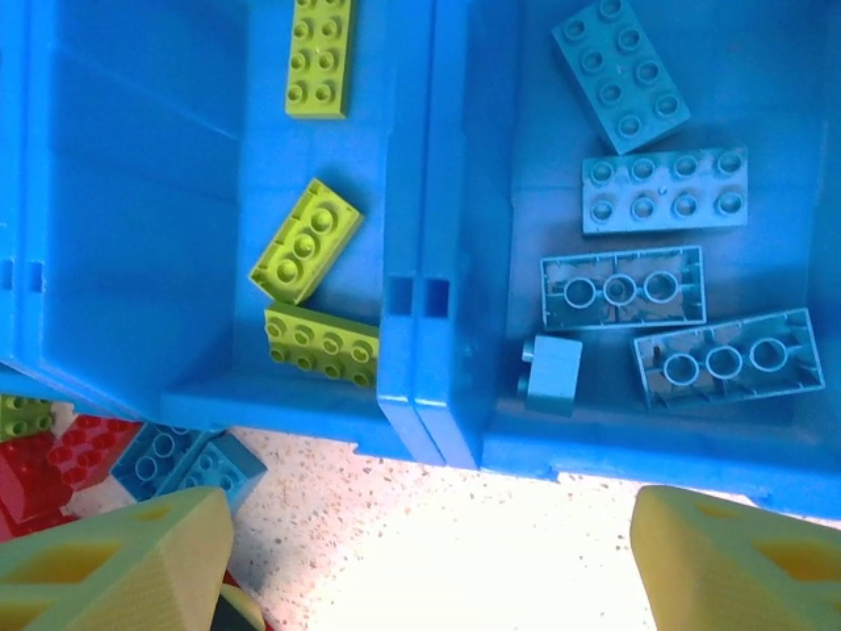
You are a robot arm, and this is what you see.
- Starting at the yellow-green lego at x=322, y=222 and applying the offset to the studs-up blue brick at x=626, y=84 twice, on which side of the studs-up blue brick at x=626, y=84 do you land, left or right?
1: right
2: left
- 1
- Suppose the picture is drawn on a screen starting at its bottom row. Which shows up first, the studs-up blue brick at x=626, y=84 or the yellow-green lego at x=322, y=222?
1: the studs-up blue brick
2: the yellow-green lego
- 2
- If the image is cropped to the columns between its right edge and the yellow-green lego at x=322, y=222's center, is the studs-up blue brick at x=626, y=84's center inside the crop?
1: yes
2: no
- 1
